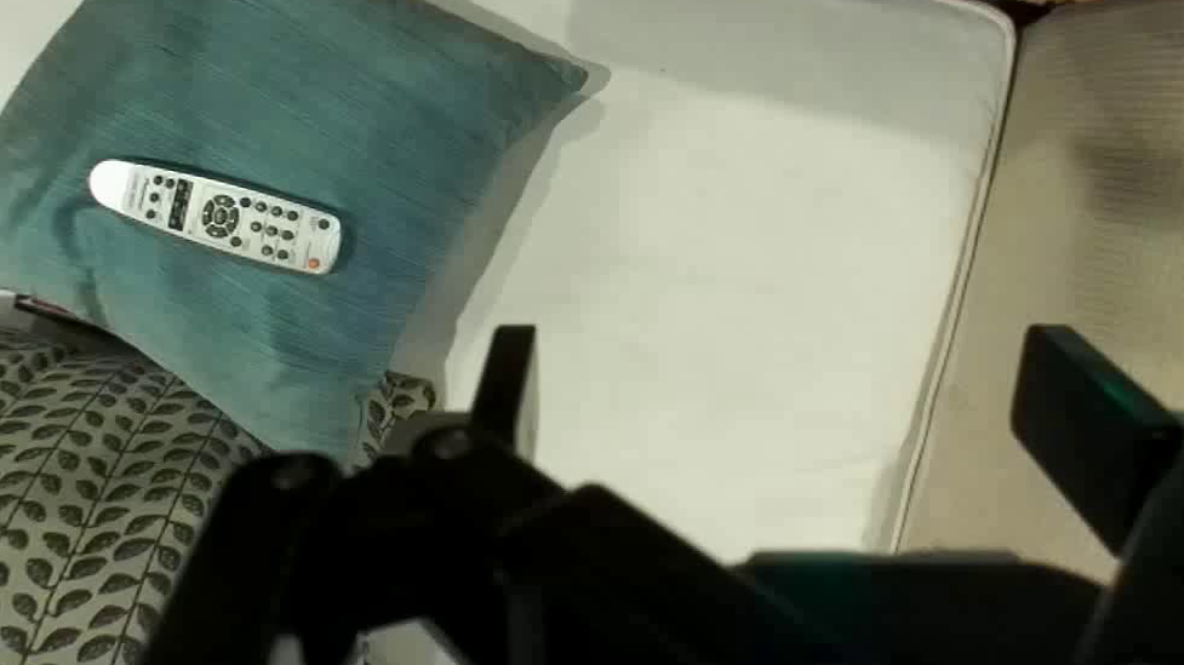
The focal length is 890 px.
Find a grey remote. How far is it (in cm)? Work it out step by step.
Location: (219, 218)
Opposite edges: (89, 176), (339, 250)
Apparent size = √((339 - 89)² + (250 - 176)²) = 261 px
True size ≈ 17.0 cm
Depth = focal length × true size / apparent size = 890 × 17.0 / 261 = 58.0 cm
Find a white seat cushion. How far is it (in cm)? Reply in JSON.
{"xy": [745, 230], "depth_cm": 71.6}
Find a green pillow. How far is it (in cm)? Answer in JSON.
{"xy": [310, 59], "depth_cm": 61.6}
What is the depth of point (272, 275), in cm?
61.8
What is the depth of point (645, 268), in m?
0.73
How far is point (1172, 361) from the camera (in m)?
0.50
